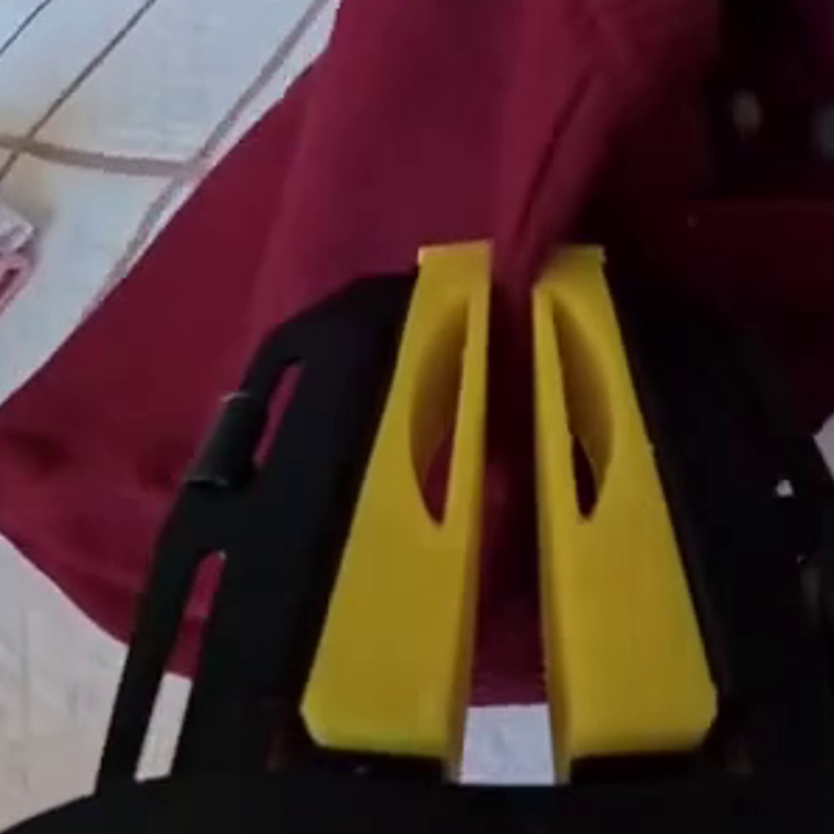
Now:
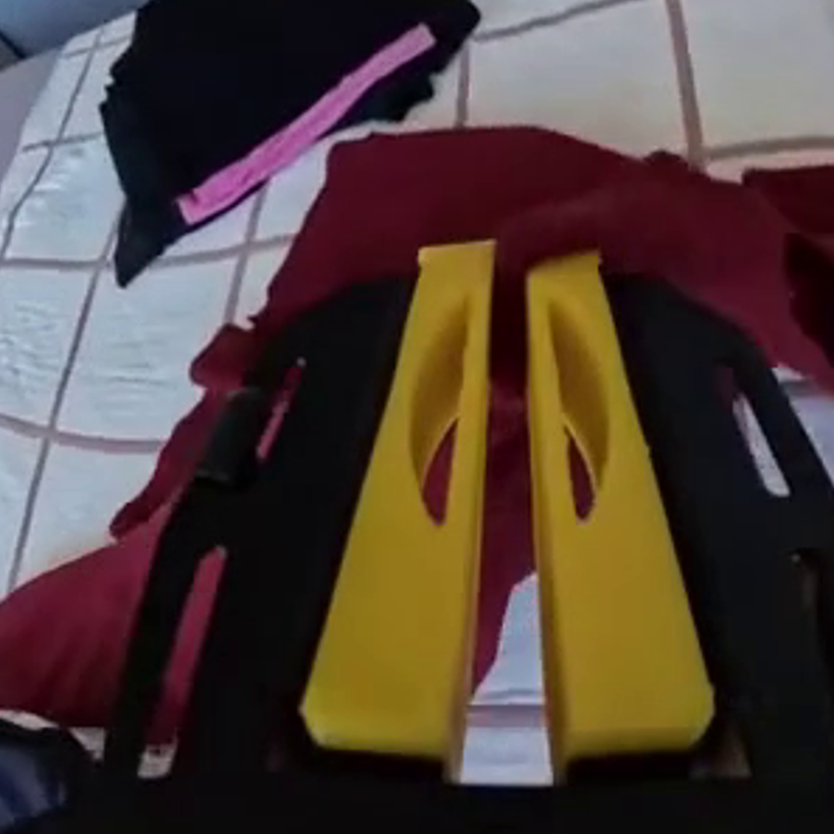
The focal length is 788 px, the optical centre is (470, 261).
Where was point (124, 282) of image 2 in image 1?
out of view
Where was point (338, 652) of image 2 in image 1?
on the gripper
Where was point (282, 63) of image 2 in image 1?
out of view
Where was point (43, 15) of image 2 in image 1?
out of view
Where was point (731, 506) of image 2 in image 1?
on the gripper
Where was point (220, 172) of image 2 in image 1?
out of view
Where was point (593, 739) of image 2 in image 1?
on the gripper
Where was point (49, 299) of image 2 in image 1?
out of view
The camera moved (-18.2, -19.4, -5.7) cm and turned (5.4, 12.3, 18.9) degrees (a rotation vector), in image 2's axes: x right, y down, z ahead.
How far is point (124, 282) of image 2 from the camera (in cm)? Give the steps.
Match in image 1: out of view, so can't triangulate
Depth ≈ 67.1 cm
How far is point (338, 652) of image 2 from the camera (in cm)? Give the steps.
Match in image 1: it moves with the camera, so can't triangulate
Depth ≈ 6.7 cm
